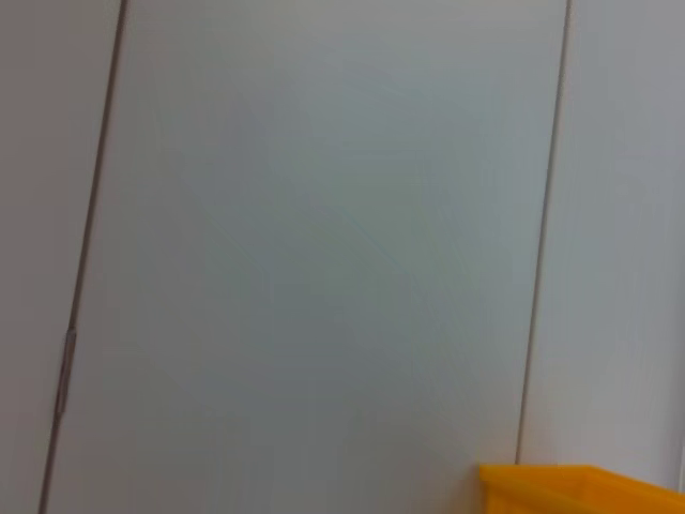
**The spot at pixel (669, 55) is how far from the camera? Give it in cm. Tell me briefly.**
77.1 cm.

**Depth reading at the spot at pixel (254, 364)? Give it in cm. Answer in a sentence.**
The camera is 43.1 cm from the spot at pixel (254, 364).

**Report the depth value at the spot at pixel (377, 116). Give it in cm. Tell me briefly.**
Depth: 47.8 cm.

